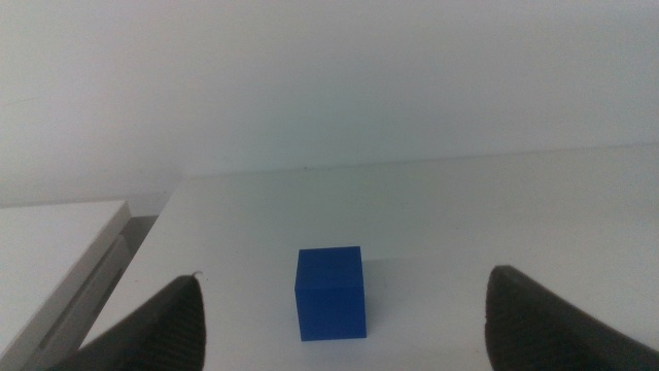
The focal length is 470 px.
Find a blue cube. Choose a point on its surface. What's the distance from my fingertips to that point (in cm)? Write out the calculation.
Where the fingertips would meet: at (344, 307), depth ≈ 11.9 cm
Blue cube: at (331, 277), depth ≈ 34.6 cm
Forward = object depth - fingertip depth = 34.6 - 11.9 = 22.7 cm
Right of the fingertips ≈ -0.3 cm
Down from the fingertips ≈ 3.7 cm
Straight-line distance = sqrt(forward^2 + right^2 + down^2) = sqrt(22.7^2 + (-0.3)^2 + 3.7^2) = 23.0 cm
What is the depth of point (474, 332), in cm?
35.4
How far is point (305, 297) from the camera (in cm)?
33.9
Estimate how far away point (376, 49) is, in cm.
56.5
